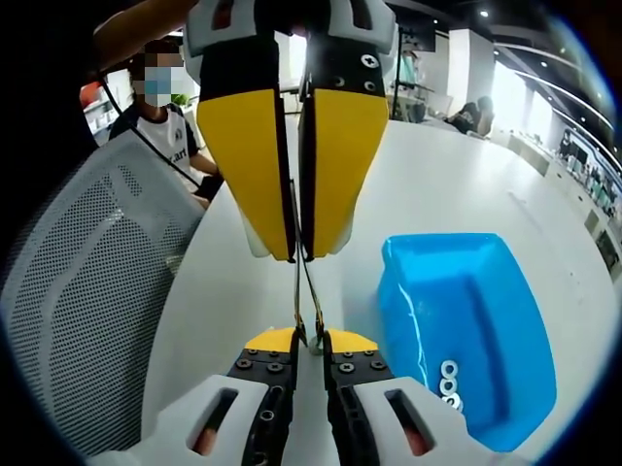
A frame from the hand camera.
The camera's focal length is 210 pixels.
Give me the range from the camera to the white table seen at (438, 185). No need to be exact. Roughly 280 mm.
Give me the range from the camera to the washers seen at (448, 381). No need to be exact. Roughly 93 mm.
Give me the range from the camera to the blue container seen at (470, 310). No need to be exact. Roughly 132 mm.
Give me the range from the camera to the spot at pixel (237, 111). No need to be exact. Roughly 41 mm.
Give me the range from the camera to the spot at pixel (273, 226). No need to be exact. Roughly 52 mm.
